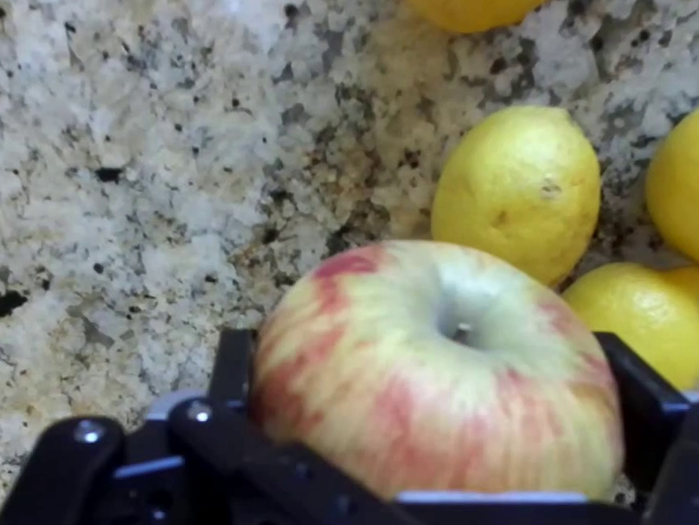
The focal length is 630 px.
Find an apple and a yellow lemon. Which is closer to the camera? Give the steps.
Apple: at (432, 372), depth ~ 11.9 cm
Yellow lemon: at (639, 302), depth ~ 22.7 cm
Comparison: 11.9 < 22.7
Closer: apple
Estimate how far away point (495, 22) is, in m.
0.20
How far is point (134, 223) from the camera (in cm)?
26.8
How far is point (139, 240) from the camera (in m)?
0.27
